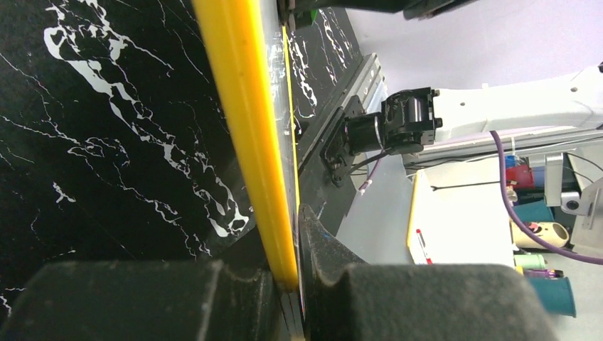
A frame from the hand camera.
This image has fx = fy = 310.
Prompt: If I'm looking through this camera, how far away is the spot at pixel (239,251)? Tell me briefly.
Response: Somewhere near 87 millimetres.

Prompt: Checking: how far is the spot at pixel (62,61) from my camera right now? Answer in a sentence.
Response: The spot at pixel (62,61) sits about 197 millimetres away.

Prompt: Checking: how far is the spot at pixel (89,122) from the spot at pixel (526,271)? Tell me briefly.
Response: Close to 2836 millimetres.

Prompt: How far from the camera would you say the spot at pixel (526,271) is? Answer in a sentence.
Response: That's 2232 millimetres.

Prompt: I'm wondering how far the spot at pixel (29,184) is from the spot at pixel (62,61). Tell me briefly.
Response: Just about 82 millimetres.

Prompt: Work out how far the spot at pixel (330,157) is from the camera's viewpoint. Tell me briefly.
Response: Around 467 millimetres.

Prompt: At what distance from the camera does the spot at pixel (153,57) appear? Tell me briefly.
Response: 252 millimetres or so.

